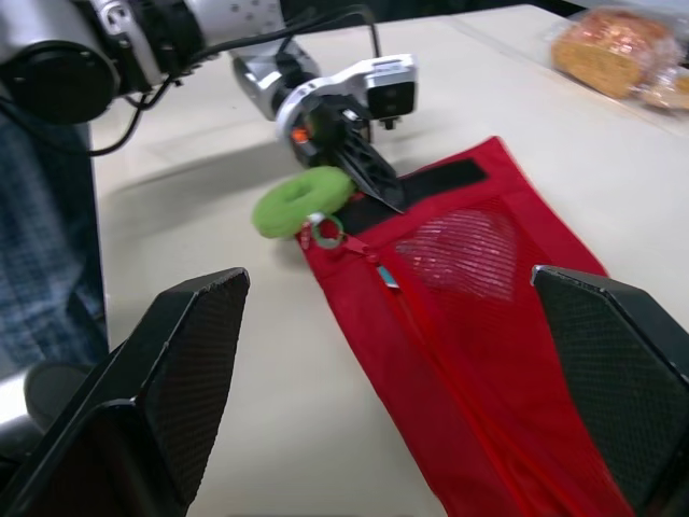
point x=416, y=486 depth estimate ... 20.7 cm
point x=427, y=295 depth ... 27.5 cm
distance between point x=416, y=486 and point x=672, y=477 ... 16.7 cm
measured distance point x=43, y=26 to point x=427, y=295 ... 28.0 cm
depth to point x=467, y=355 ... 24.8 cm
